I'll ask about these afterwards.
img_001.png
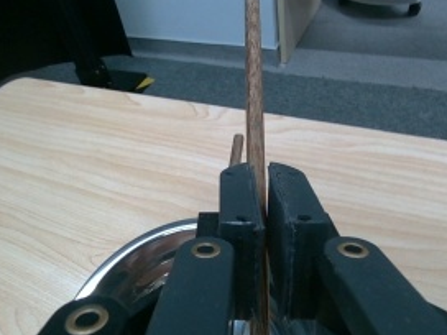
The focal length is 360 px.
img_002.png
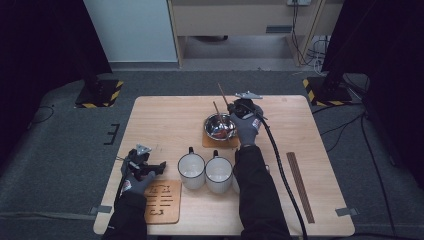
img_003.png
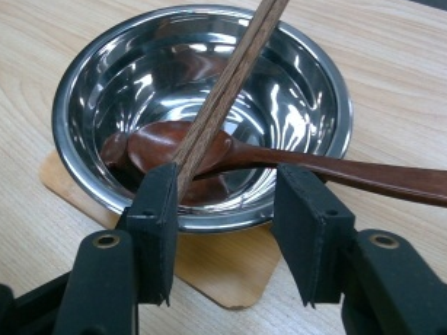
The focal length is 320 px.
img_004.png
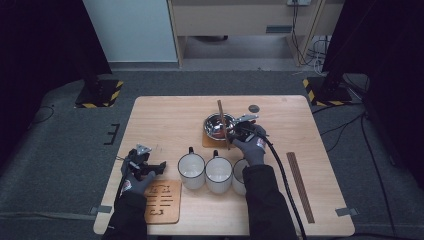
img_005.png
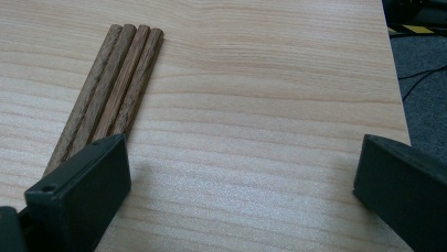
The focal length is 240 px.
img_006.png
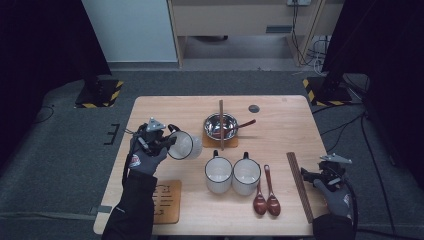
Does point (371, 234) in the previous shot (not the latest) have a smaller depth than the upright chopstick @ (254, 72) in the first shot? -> yes
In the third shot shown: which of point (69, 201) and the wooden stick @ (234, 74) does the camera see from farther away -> point (69, 201)
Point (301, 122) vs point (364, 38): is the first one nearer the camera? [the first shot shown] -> yes
